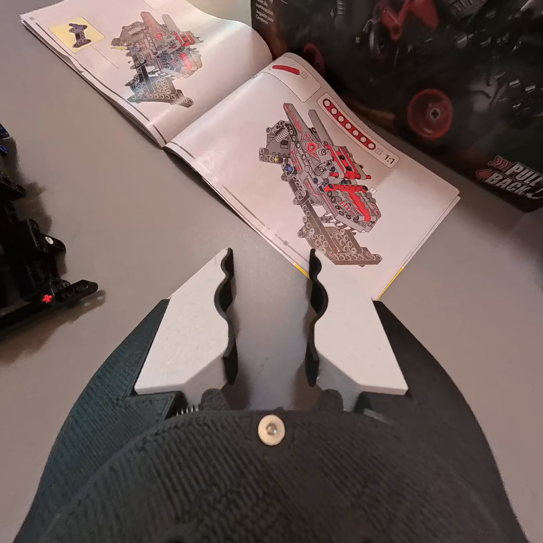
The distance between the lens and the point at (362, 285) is 15 cm.
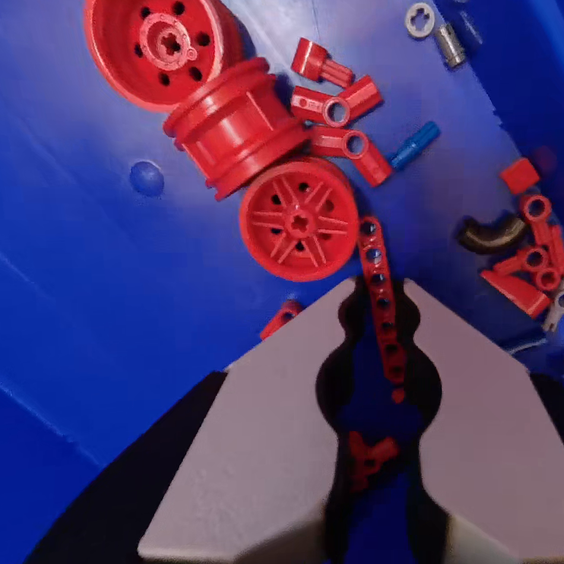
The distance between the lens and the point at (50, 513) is 17 cm.
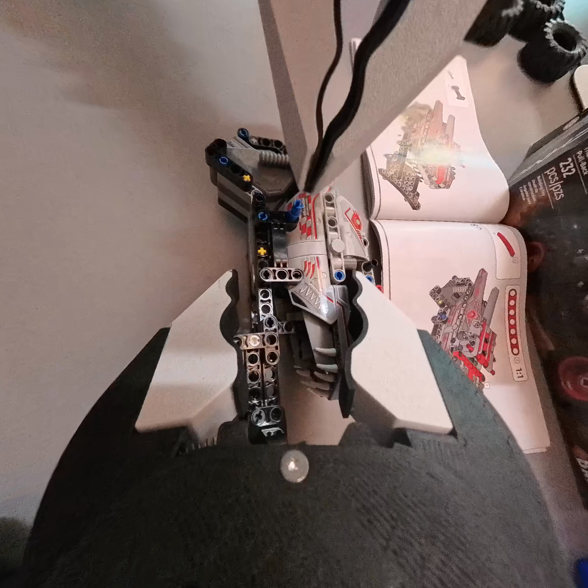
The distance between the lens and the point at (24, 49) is 20 cm.
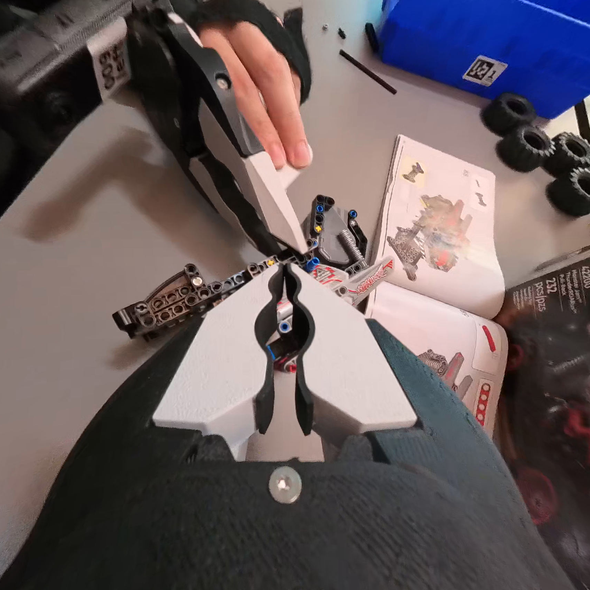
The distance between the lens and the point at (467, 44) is 34 cm.
